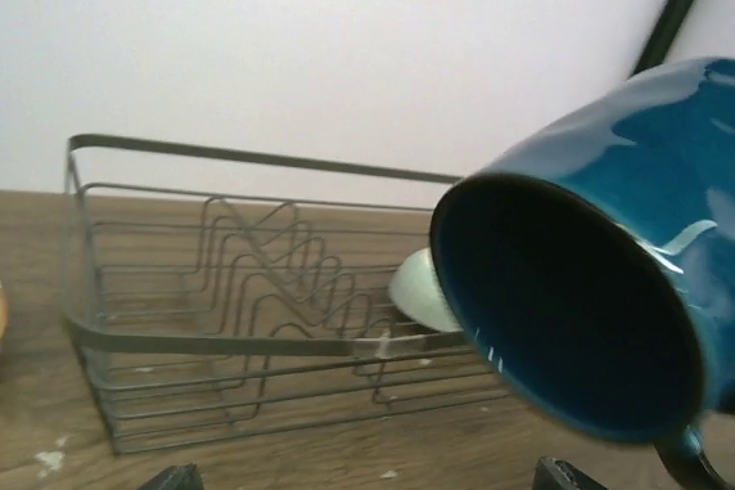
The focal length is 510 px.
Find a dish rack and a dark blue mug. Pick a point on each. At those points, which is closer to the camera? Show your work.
Dish rack: pixel (226, 315), depth: about 42.5 cm
Dark blue mug: pixel (604, 255), depth: about 16.3 cm
Comparison: 16.3 < 42.5
Answer: dark blue mug
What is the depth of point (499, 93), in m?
0.701
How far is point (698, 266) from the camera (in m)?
0.101
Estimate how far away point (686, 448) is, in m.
0.135
